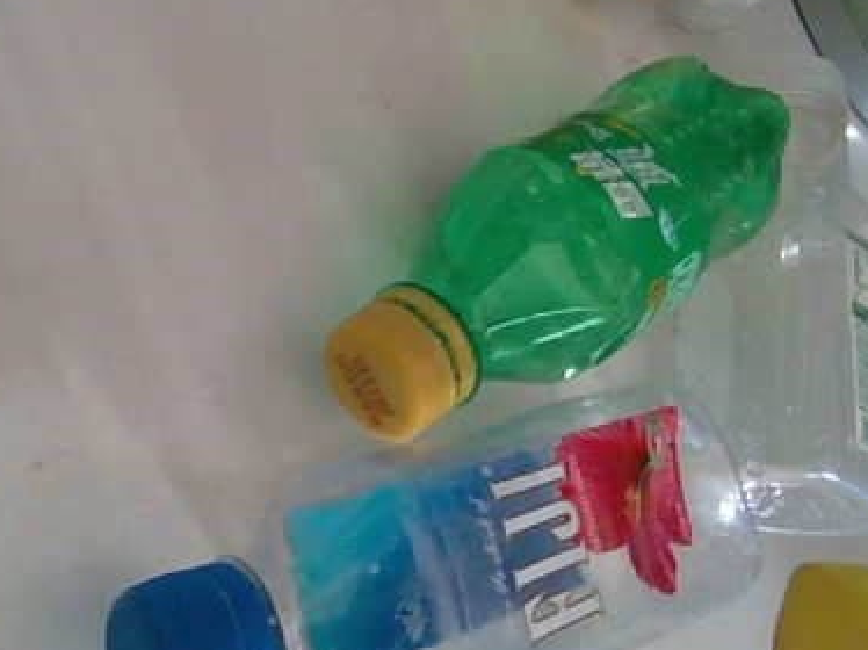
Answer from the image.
Was the camera aimed too far left to have the green bottle near column 576, row 230 centred?
1: yes
2: no
Answer:
1
Which way does the blue-capped bottle near column 423, row 588 slide in the picture if it's pulled away from the green bottle near column 576, row 230, left or right?
1: left
2: right
Answer:
1
